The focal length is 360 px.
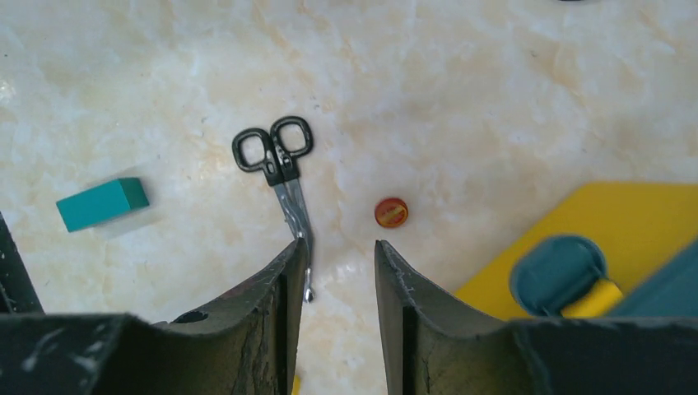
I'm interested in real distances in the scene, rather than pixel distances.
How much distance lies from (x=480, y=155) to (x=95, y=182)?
30.5 centimetres

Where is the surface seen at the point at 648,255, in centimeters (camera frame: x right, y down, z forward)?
(15.5, 2.9, 18.2)

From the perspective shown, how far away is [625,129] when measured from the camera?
0.282m

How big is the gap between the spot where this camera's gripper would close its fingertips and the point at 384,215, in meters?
0.134

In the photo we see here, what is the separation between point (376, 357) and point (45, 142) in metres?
0.316

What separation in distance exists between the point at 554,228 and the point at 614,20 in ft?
0.558

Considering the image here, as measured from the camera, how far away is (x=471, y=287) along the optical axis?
27.8 cm

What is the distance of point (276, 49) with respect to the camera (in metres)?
0.271

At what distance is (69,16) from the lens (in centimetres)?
26.6

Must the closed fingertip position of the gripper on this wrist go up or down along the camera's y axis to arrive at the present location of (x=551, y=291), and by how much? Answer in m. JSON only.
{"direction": "down", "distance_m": 0.026}

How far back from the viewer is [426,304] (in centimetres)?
8.3

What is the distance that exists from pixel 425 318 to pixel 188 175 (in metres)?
0.254

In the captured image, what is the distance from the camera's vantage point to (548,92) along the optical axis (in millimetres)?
278

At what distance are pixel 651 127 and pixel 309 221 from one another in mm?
284

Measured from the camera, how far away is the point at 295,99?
0.275 metres

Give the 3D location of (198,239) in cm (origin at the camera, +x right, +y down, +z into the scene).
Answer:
(-12.1, 3.2, 28.5)

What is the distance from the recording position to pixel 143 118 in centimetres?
27.5

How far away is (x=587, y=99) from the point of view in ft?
0.915

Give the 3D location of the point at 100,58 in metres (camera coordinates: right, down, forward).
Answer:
(-0.191, -0.108, 0.269)

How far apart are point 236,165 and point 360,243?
0.116m

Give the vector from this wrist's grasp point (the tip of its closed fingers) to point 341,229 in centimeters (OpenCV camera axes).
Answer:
(-0.3, 0.3, 13.7)

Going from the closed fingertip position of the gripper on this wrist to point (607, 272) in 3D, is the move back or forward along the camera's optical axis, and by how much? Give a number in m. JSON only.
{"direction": "forward", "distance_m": 0.024}
